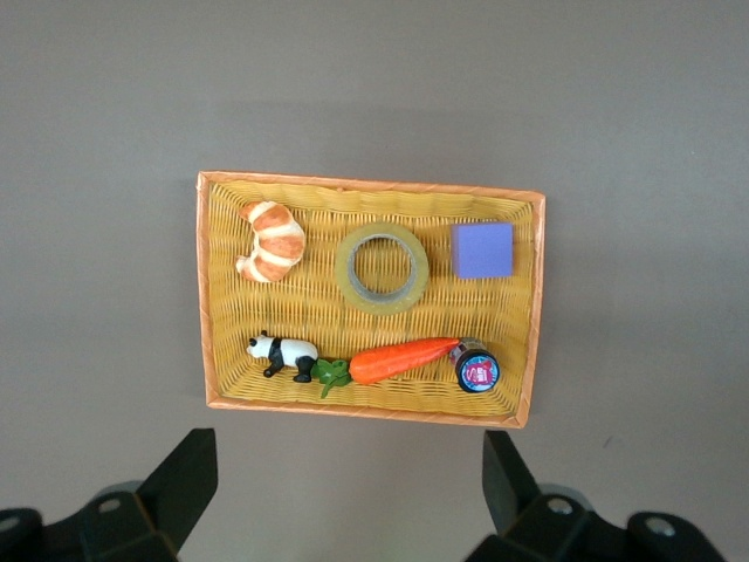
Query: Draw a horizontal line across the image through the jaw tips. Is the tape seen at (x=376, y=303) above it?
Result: Yes.
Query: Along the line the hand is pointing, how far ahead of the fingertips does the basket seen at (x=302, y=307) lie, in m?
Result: 0.430m.
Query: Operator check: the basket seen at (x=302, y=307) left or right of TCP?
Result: Left.
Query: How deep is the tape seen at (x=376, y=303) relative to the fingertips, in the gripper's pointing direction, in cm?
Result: 38.4cm.
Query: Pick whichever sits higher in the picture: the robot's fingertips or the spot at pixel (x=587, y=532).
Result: The robot's fingertips.
